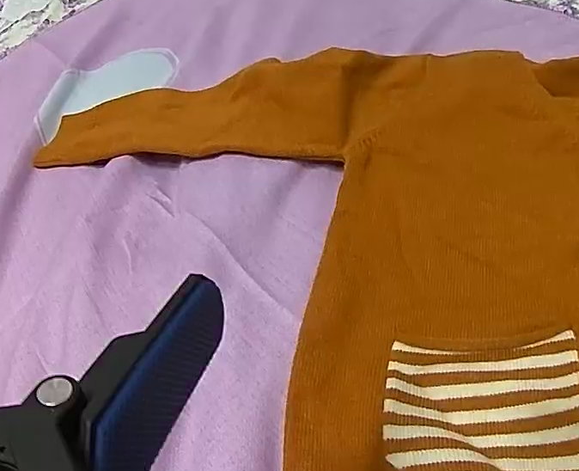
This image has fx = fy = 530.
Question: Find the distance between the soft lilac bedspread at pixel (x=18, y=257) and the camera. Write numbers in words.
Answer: thirty-four centimetres

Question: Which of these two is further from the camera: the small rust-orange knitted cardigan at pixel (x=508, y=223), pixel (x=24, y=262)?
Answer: pixel (x=24, y=262)

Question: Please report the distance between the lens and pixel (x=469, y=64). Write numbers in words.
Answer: thirty-seven centimetres

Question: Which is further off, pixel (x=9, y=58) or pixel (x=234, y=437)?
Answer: pixel (x=9, y=58)

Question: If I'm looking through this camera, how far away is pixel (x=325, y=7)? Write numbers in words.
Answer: fifty-one centimetres

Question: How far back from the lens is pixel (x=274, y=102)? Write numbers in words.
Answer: thirty-eight centimetres

